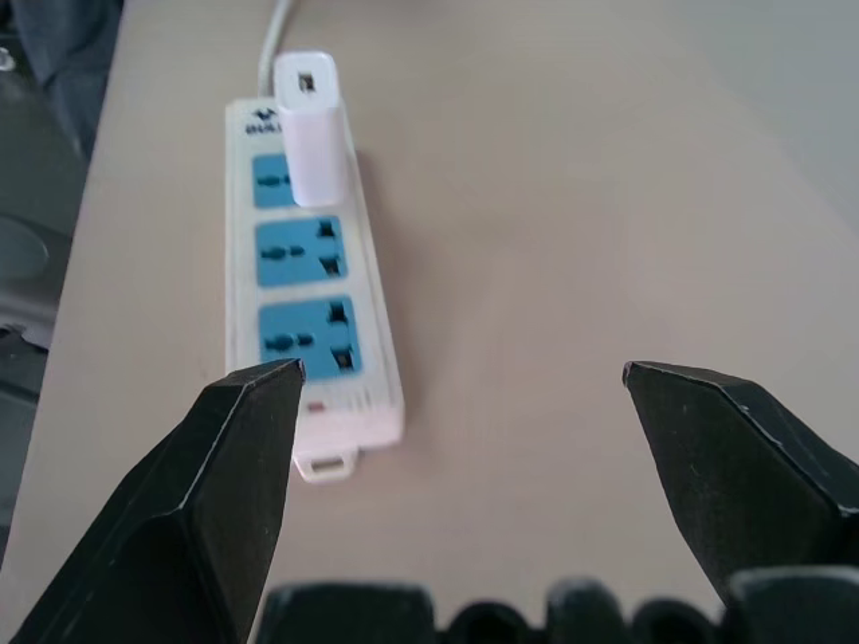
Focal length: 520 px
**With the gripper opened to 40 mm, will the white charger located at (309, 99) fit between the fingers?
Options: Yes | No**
Yes

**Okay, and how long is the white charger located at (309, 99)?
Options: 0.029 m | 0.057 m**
0.057 m

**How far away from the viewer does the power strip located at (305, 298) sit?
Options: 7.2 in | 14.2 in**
7.2 in

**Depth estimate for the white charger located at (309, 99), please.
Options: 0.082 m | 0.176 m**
0.176 m

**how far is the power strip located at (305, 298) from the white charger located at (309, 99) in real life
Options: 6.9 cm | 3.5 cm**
6.9 cm

